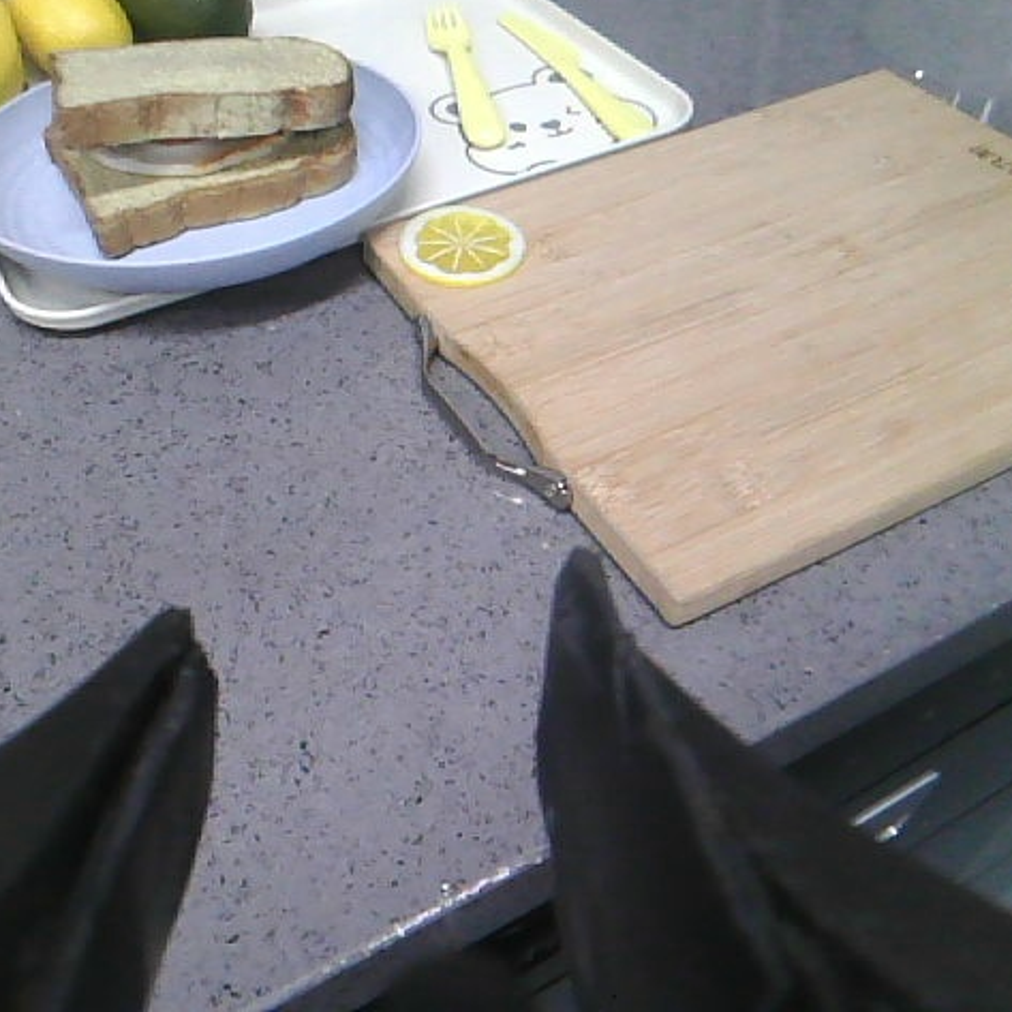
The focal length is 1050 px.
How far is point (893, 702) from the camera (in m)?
0.364
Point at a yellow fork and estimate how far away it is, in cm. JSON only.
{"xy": [448, 33], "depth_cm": 65.3}
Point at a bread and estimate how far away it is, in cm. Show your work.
Position in the image: (191, 86)
Edge pixels: (55, 98), (352, 79)
Apparent size = √((352 - 55)² + (98 - 79)²) = 298 px
True size ≈ 13.3 cm
Distance = focal length × true size / apparent size = 1050 × 13.3 / 298 = 46.9 cm
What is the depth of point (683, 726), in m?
0.093
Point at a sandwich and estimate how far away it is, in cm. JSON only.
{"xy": [191, 133], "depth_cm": 46.7}
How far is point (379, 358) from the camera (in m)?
0.454
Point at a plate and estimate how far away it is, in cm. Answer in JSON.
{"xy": [11, 193], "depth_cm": 52.1}
